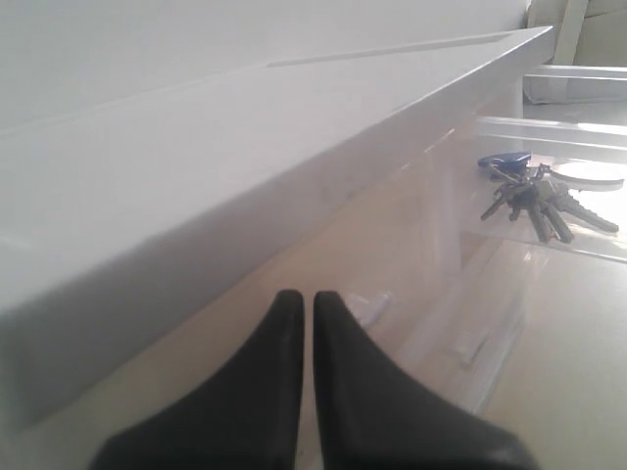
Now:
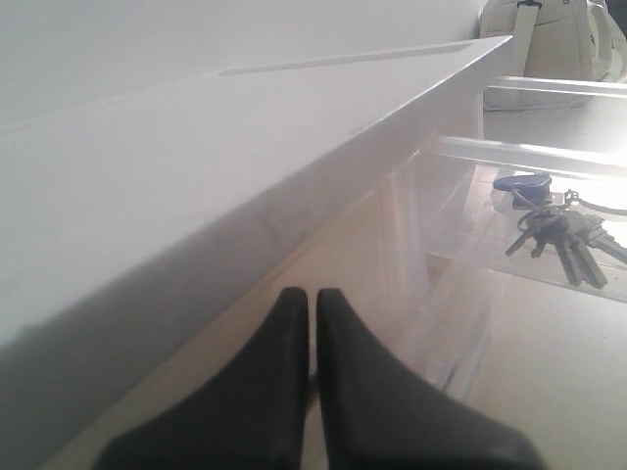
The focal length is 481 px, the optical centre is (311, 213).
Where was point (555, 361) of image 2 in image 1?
[595, 340]
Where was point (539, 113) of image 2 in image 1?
[589, 105]
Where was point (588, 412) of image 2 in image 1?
[624, 386]
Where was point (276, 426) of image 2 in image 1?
on the gripper
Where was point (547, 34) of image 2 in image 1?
[597, 26]
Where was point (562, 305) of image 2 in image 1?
[604, 290]
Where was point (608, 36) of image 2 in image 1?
out of view
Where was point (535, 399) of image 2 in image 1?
[572, 373]
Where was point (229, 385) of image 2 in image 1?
on the gripper
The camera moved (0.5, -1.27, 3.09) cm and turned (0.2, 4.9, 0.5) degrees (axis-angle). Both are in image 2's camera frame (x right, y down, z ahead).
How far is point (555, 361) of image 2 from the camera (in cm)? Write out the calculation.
In image 1: (595, 340)
Lens distortion: small
Corrected for the turn = (595, 340) rotated by (-0.2, -4.9, -0.5) degrees = (543, 334)
Disparity in y = 334 − 361 = -27 px
Pixels from centre = 334 − 213 = 121 px
Depth = (focal length × move down − pixels from centre × move ahead) / disparity = (481 × (-1.27) − 121 × 3.09) / (-27) = (-610.87 − 373.89) / (-27) = -984.76 / (-27) = 36.5 cm
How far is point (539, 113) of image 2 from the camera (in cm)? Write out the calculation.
In image 1: (589, 105)
Lens distortion: small
Corrected for the turn = (589, 105) rotated by (-0.2, -4.9, -0.5) degrees = (536, 109)
Disparity in y = 109 − 113 = -4 px, too small to triangulate
Estimated depth ≈ 101.7 cm
